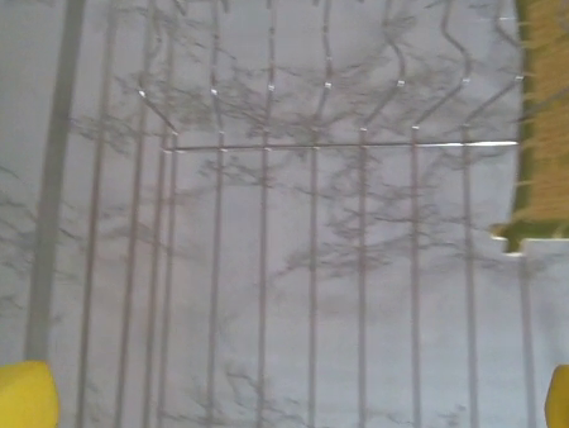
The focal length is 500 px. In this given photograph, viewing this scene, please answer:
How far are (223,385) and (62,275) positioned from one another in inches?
5.52

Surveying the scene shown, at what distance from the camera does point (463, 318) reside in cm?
30.3

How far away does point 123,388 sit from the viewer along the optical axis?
1.109 feet

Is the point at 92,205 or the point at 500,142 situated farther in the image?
the point at 92,205

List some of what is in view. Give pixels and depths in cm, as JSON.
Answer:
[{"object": "rack", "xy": [311, 146], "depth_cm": 33.5}]

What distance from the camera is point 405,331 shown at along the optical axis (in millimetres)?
308

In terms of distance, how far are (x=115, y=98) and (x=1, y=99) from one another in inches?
3.85

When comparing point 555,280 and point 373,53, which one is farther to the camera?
point 373,53

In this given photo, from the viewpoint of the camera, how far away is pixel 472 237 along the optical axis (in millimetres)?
308

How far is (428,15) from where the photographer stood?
33.2 cm

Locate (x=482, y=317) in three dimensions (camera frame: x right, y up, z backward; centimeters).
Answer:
(12.0, -6.3, -30.0)

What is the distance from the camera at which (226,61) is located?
35.7cm

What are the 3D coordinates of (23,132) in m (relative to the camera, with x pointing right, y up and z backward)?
(-0.200, 0.063, -0.382)

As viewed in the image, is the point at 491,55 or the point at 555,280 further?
the point at 491,55

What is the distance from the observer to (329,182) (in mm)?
330

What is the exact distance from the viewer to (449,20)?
329 millimetres

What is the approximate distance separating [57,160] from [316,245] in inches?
8.07

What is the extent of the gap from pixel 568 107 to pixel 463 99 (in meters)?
0.075
